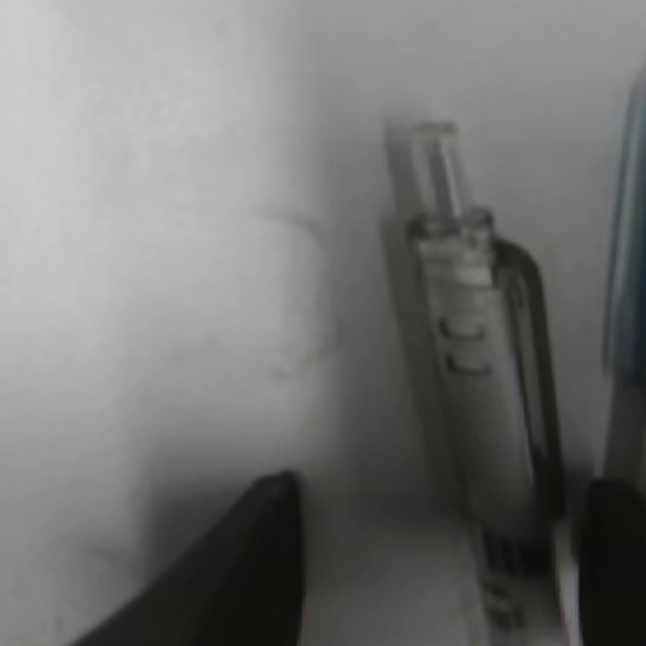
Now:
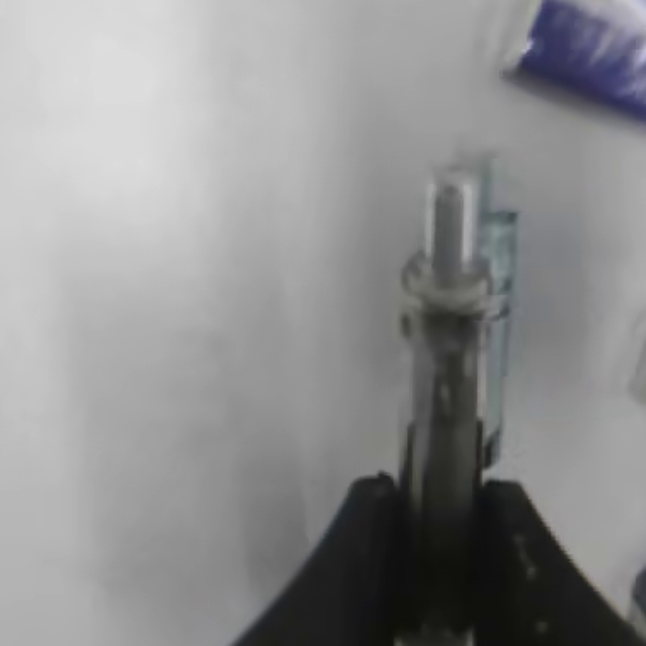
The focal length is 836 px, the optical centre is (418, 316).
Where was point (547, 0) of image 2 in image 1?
out of view
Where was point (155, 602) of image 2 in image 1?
hidden
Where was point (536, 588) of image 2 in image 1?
on the gripper
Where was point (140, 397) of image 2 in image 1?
[224, 289]
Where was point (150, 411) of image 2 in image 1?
[239, 311]
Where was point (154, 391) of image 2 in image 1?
[245, 279]
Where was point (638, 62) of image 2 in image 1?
out of view
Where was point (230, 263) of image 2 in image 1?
[377, 66]
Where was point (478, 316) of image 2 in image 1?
moved
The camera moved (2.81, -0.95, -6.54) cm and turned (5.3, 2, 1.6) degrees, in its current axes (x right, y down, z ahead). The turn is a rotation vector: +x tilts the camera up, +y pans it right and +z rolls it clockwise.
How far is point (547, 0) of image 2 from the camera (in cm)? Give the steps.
In image 1: out of view, so can't triangulate
Depth by eye ≈ 15.8 cm
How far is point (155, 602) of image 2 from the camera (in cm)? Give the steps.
In image 1: hidden, so can't triangulate
Depth by eye ≈ 18.8 cm
